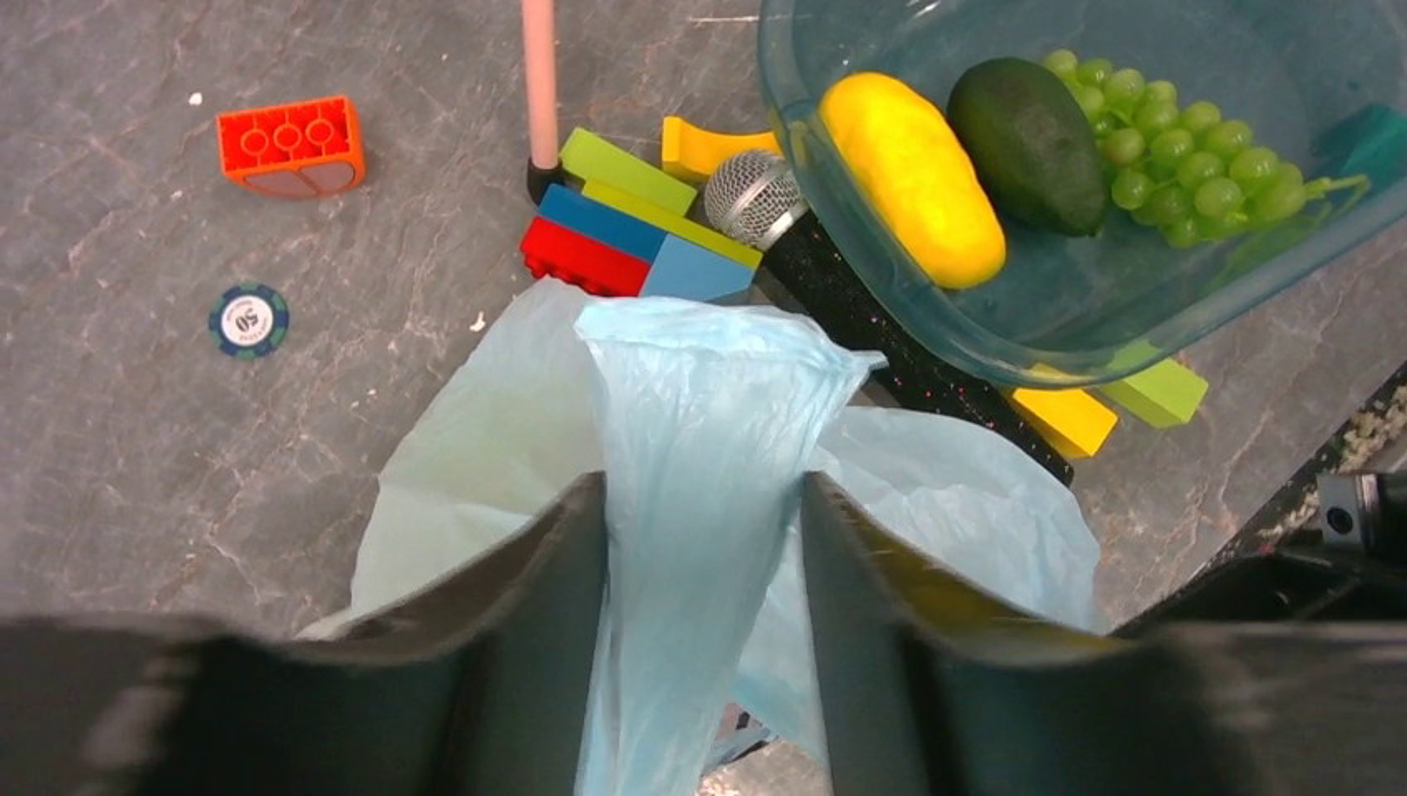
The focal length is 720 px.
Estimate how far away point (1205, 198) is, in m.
0.331
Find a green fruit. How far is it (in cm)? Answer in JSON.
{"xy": [1017, 120], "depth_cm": 33.8}
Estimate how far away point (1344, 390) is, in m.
0.391
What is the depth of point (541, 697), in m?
0.088
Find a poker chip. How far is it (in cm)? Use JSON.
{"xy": [251, 310], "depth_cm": 37.3}
